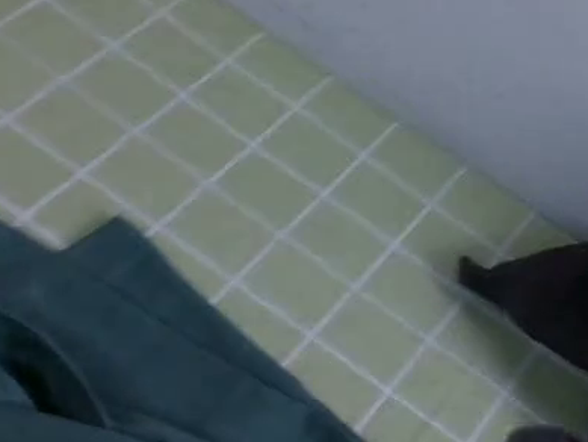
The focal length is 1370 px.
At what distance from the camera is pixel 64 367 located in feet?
1.98

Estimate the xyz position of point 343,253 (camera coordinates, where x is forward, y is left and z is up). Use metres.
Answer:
(0.721, -0.026, -0.017)

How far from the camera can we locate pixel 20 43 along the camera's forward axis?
765mm

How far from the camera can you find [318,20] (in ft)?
2.55

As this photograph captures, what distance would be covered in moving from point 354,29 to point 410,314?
16.7cm

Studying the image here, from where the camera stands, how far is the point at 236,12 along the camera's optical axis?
0.82 metres

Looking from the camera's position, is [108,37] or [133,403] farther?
[108,37]

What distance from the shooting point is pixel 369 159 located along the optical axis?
0.77m

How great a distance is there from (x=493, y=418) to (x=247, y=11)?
0.29 m

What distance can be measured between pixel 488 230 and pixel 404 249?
0.06 m

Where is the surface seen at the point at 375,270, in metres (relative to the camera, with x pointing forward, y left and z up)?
(0.718, -0.042, -0.026)

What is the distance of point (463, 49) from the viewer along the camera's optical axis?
71.9 centimetres

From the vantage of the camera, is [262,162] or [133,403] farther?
[262,162]

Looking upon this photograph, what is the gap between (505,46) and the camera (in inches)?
27.50

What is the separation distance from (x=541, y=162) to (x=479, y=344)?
0.355 feet

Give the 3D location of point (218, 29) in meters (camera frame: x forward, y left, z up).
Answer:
(0.813, 0.043, 0.111)

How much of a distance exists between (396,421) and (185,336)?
0.11 meters

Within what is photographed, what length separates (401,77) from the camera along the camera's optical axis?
0.76 meters

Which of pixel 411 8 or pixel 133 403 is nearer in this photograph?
pixel 133 403

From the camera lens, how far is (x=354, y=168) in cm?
76.5

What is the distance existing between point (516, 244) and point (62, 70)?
0.854ft
